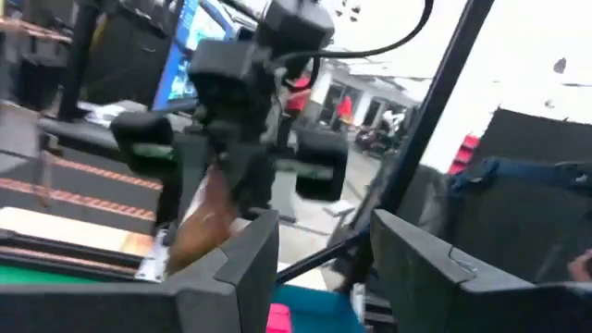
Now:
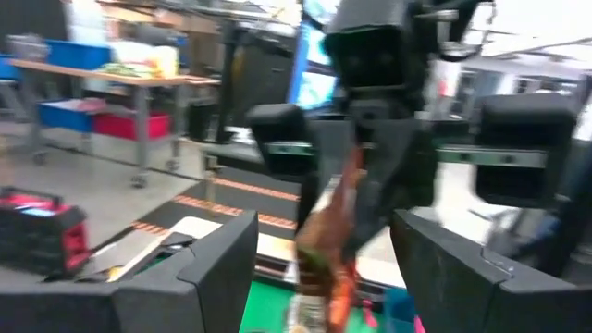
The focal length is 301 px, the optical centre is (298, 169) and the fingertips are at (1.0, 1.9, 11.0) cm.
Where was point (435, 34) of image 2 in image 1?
[273, 83]
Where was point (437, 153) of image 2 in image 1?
[274, 163]
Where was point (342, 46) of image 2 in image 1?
[203, 80]
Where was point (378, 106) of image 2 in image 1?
[231, 128]
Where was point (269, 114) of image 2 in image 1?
[135, 121]
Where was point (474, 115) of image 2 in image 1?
[297, 143]
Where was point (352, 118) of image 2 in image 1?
[210, 135]
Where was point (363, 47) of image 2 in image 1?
[222, 83]
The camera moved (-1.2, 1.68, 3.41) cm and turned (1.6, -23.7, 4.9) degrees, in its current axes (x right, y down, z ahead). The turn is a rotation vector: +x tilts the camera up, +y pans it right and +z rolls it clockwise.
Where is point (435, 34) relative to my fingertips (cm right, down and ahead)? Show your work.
Same point in image 1: (273, 83)
Lens distortion: small
With the camera's turn undone = (273, 83) rotated by (-1.6, 23.7, -4.9) degrees = (393, 85)
Disparity in y = 85 - 34 = 51 px
Pixels from centre = 85 - 169 = -84 px
Depth = (focal length × move down - pixels from centre × move ahead) / disparity = (301 × 1.68 - (-84) × 3.41) / 51 = (505.68 - (-286.44)) / 51 = 792.12 / 51 = 15.5 cm
Right of the camera = (x - centre x) × depth / focal length = (435 - 298) × 15.5 / 301 = 7.1 cm
Down from the camera = (y - centre y) × depth / focal length = (34 - 169) × 15.5 / 301 = -7.0 cm
From the fingertips = (right, down, depth) - fingertips = (7.1, -7.0, 15.5) - (1.0, 1.9, 11.0) = (6.1, -8.9, 4.5) cm
Between the fingers? no
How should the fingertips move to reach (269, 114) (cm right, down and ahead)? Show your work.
Same point in image 1: (135, 121)
Lens distortion: small
With the camera's turn undone = (135, 121) rotated by (-1.6, 23.7, -4.9) degrees = (271, 142)
Disparity in y = 142 - 114 = 28 px
Pixels from centre = 142 - 169 = -27 px
Depth = (focal length × move down - pixels from centre × move ahead) / disparity = (301 × 1.68 - (-27) × 3.41) / 28 = (505.68 - (-92.07)) / 28 = 597.75 / 28 = 21.3 cm
Right of the camera = (x - centre x) × depth / focal length = (269 - 298) × 21.3 / 301 = -2.1 cm
Down from the camera = (y - centre y) × depth / focal length = (114 - 169) × 21.3 / 301 = -3.9 cm
From the fingertips = (right, down, depth) - fingertips = (-2.1, -3.9, 21.3) - (1.0, 1.9, 11.0) = (-3.1, -5.8, 10.3) cm
Between the fingers? no
